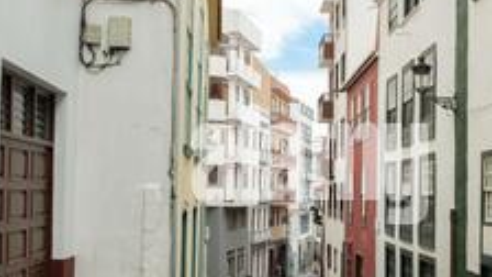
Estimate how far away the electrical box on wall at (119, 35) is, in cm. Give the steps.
Endpoints: (119, 15), (119, 51)
Physical size ≈ 38.6 cm
Apparent size = 51 − 15 = 36 px
Focal length ≈ 880 px
Distance from the camera = focal length × physical size / apparent size = 880 × 38.6 / 36 = 943.6 cm
